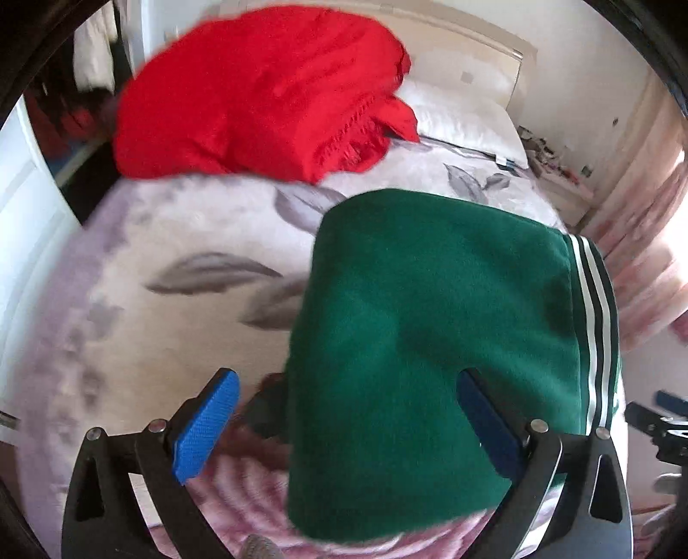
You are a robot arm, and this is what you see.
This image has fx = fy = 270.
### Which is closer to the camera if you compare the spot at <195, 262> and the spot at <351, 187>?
The spot at <195, 262>

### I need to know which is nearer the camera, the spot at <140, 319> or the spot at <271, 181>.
The spot at <140, 319>

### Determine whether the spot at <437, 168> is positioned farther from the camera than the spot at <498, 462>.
Yep

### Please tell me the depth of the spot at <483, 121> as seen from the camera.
0.717 m

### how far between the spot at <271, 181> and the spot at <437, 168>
0.410 m

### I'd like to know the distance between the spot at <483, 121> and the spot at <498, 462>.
1.041 m

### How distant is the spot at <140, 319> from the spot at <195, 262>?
0.125 m

